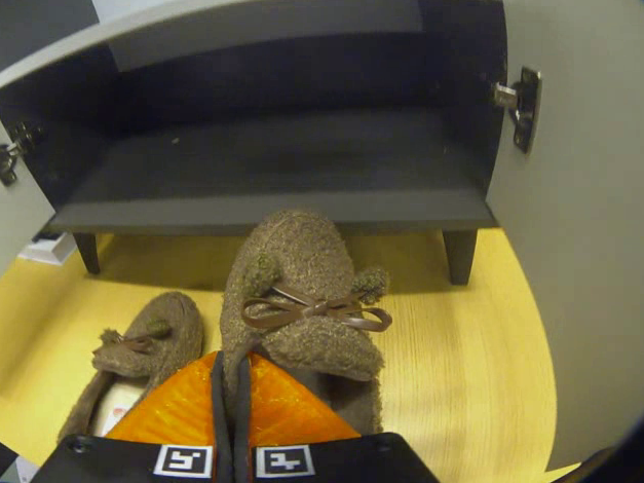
Input: I'd like the distance from the camera to point (x=438, y=202). Give it in cm. Round it.
Output: About 27 centimetres
Input: What distance is point (x=351, y=76) from the camera at in cm? Round it.
Output: About 42 centimetres
Input: I'd like to know which is nearer the camera: point (x=264, y=356) or point (x=445, y=327).
Output: Point (x=264, y=356)
